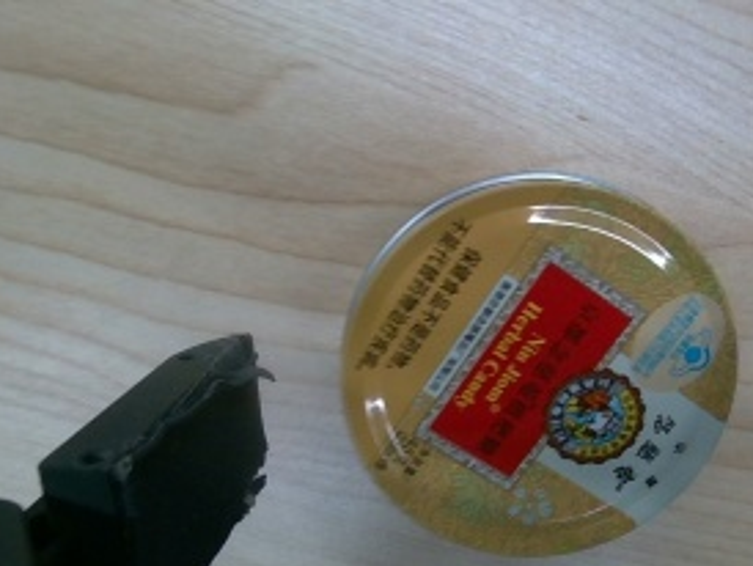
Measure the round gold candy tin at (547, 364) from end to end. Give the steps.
True size: about 6.8 cm
Opposite edges: (344, 364), (735, 364)
Apparent size = 735 - 344 = 391 px
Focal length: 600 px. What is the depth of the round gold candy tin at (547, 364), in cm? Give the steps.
Depth = focal length * true size / apparent size = 600 * 6.8 / 391 = 10.4 cm
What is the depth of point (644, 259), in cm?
9.9
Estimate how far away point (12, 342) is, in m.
0.121
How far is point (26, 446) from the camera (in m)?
0.127
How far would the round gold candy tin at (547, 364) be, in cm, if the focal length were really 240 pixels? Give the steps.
Depth = focal length * true size / apparent size = 240 * 6.8 / 391 = 4.2 cm
